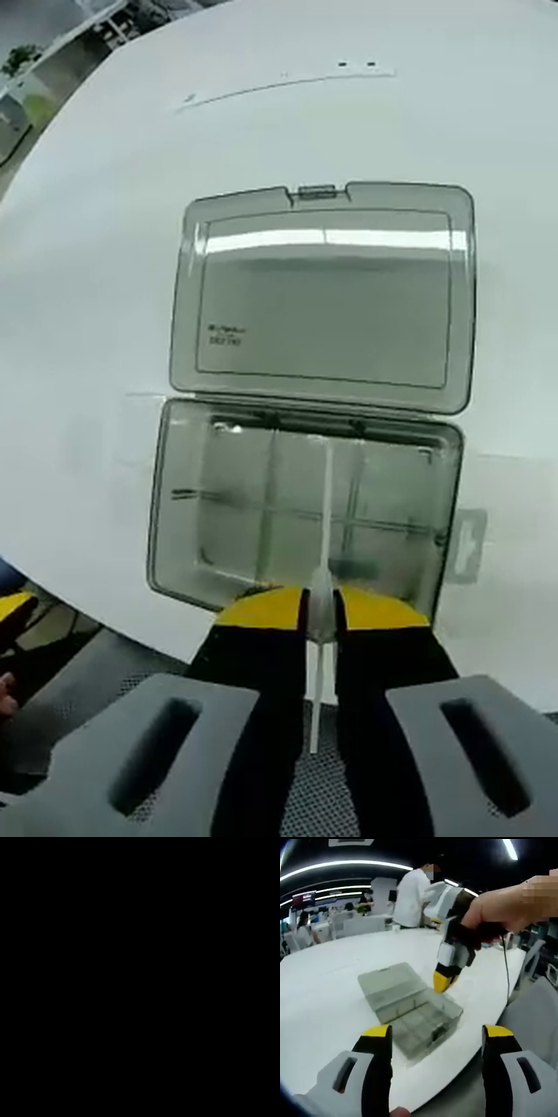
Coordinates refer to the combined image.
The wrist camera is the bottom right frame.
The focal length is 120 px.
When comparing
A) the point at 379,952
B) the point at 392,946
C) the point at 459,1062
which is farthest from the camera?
the point at 392,946

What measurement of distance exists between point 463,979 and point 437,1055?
33.3 centimetres

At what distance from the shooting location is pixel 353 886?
11.152ft

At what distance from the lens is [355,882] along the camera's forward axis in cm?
335.8

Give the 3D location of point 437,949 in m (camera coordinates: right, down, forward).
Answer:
(0.117, -0.177, 0.757)

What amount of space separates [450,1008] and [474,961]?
0.47 m

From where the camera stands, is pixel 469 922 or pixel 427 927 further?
pixel 427 927

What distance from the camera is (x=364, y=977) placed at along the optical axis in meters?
0.31

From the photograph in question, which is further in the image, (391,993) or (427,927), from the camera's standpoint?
(427,927)

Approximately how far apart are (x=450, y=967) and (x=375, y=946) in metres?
0.68

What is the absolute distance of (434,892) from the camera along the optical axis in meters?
0.17

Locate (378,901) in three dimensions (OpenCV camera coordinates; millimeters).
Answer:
(-1613, -2776, 3772)

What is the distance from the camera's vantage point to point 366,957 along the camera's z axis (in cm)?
58.7

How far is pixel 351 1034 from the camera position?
231 millimetres

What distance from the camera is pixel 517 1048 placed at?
0.188 feet

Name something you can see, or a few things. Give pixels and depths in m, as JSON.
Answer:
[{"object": "box", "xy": [409, 1006], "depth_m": 0.310}]

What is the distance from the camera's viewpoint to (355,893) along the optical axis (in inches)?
141.68

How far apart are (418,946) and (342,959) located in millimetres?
481
